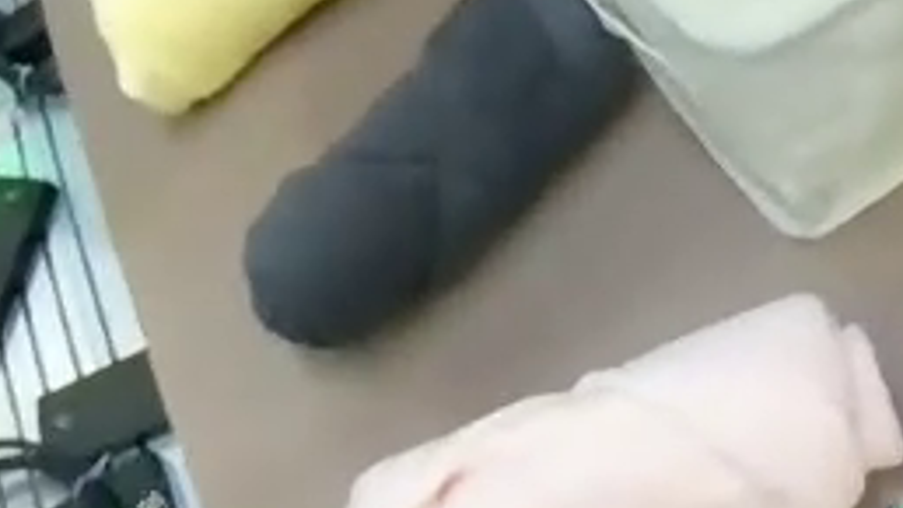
the dark grey roll seen at (379,222) measured width: 82 mm
the dark grey roll seen at (379,222) / the pink roll seen at (722,450) distance: 189 mm
physical length of the dark grey roll seen at (379,222): 198 mm
the dark grey roll seen at (379,222) z-depth: 550 mm
sensor-to-pink roll seen at (722,450) distance: 438 mm
